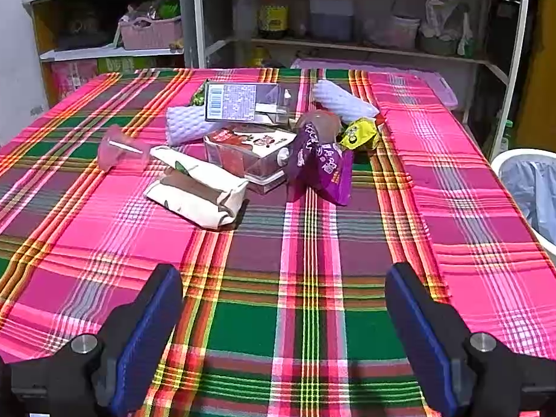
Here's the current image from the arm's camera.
[INFO] the white rolled wrapper located at (197,190)/the yellow wrapper located at (360,135) farther from lens: yellow wrapper
[INFO] width of the barcode carton located at (240,102) (centimeters): 3.5
[INFO] more distant of the plaid-clothed table located at (291,268) / the barcode carton located at (240,102): barcode carton
[INFO] the barcode carton located at (240,102) longest dimension (centimeters): 8.0
[INFO] range to the purple snack bag located at (321,166) (centimeters): 29.1
